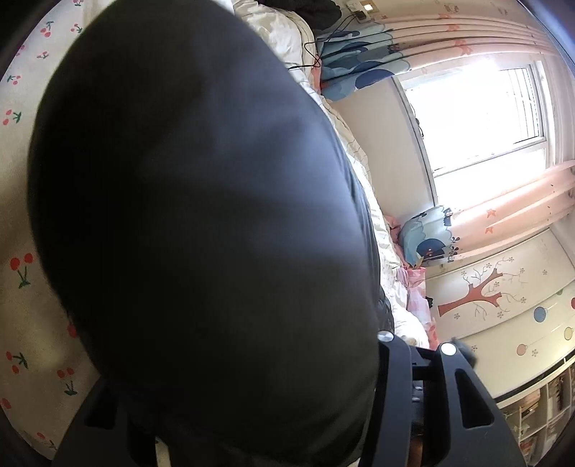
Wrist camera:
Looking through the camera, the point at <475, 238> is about 116.7 centimeters away.
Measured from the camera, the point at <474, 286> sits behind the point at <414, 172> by 18.6 centimeters.
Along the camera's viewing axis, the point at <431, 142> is 111.1 centimeters out.
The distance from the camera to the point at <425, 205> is 124.4 centimeters.
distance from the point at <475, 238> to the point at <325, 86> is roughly 141.5 centimeters
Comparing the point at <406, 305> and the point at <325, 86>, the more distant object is the point at <406, 305>.
